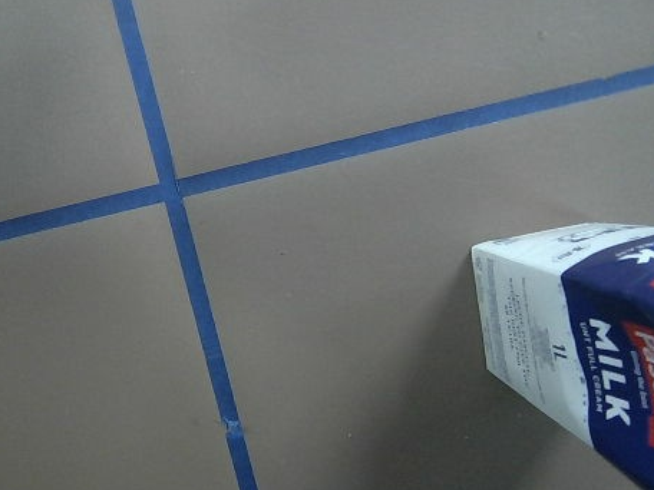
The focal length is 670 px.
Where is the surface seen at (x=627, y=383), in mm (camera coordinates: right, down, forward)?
(105, 49, 241)

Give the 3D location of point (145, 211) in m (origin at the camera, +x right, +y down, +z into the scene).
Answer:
(-0.096, -0.018, 0.349)

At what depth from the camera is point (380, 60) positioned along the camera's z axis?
35.2 cm

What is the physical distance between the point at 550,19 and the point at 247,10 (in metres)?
0.157

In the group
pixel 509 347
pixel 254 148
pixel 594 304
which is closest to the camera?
pixel 594 304

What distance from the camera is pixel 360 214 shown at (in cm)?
35.9

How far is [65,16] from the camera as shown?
0.335 meters

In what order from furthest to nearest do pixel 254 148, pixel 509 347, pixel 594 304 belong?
pixel 254 148 → pixel 509 347 → pixel 594 304

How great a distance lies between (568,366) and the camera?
26.8 cm

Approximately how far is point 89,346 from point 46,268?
0.048 metres

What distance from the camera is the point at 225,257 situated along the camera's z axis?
356 millimetres

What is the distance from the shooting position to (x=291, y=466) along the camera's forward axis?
0.371 m

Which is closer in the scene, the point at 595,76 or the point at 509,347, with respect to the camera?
the point at 509,347

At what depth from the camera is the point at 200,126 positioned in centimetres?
34.7

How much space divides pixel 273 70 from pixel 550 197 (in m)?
0.162

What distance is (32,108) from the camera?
33.9cm

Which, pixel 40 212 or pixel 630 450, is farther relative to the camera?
pixel 40 212

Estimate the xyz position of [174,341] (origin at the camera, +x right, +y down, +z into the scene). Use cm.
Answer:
(-8.3, 5.3, 35.8)

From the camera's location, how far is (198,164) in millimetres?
349

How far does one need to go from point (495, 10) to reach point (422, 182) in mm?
95

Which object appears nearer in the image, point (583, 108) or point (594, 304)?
point (594, 304)

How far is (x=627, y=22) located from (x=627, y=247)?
0.168 meters

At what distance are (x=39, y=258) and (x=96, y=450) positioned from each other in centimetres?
11.1
